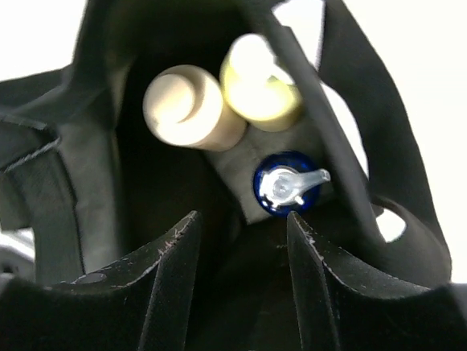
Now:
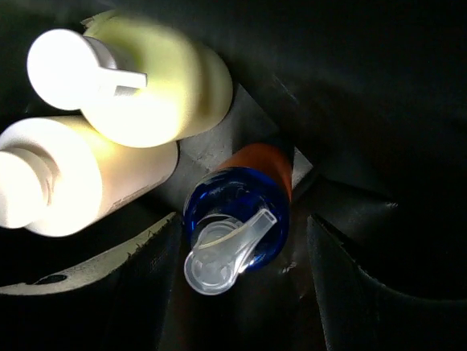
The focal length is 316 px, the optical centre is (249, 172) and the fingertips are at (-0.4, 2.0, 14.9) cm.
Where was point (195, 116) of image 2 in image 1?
[287, 115]
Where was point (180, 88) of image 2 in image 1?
[292, 96]
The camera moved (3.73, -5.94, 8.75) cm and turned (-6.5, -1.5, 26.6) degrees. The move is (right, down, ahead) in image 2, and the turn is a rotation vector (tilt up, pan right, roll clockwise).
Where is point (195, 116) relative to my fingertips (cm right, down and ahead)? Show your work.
Match in image 1: (287, 115)
Lens distortion: small
Corrected for the turn = (287, 115) rotated by (6.5, 1.5, -26.6) degrees = (257, 65)
Disparity in x = 257 - 195 = 62 px
Pixels from centre = 257 - 249 = 8 px
Depth = (focal length × move right - pixels from centre × move ahead) / disparity = (316 × 3.73 - 8 × 8.75) / 62 = (1178.68 - 70) / 62 = 1108.68 / 62 = 17.9 cm
Right of the camera = (x - centre x) × depth / focal length = (195 - 249) × 17.9 / 316 = -3.1 cm
Down from the camera = (y - centre y) × depth / focal length = (116 - 172) × 17.9 / 316 = -3.2 cm
From the fingertips = (right, down, depth) - fingertips = (-3.1, -3.2, 17.9) - (-0.4, 2.0, 14.9) = (-2.7, -5.2, 3.0) cm
Between the fingers? no
